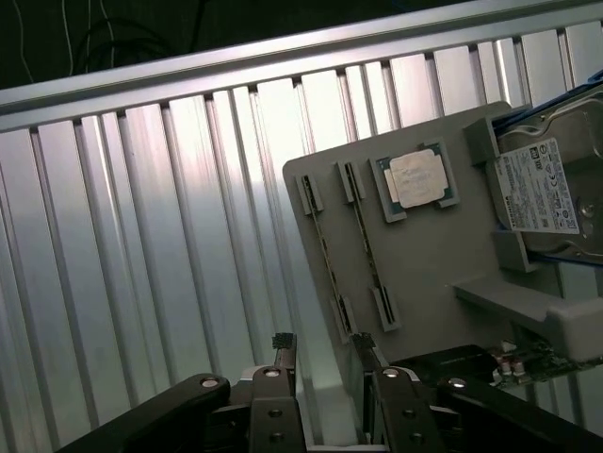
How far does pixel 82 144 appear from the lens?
13.18 inches

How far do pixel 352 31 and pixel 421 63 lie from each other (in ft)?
0.22

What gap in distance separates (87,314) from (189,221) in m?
0.13

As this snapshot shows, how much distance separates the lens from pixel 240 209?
33.0 cm

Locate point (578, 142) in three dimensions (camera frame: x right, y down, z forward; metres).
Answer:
(0.158, -0.051, 0.209)

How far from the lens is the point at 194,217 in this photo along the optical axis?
33.0 centimetres

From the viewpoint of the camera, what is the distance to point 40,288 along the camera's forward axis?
0.33 meters

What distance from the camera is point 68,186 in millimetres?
330

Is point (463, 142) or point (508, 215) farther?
point (463, 142)

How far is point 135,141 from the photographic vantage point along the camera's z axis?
33.0 centimetres

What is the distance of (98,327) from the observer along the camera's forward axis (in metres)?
0.33

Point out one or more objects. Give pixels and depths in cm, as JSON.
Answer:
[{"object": "processor", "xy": [416, 180], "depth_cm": 30.8}, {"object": "hard drive", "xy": [546, 184], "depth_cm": 24.2}, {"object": "ram sticks", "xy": [325, 256], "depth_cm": 31.7}]

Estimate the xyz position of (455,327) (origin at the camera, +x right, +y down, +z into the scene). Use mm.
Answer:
(136, 85, 323)

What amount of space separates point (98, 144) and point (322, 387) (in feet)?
0.97

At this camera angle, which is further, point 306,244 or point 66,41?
point 66,41

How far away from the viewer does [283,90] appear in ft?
1.08

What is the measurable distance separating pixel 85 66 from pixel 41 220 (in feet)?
3.57

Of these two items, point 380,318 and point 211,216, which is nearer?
point 380,318
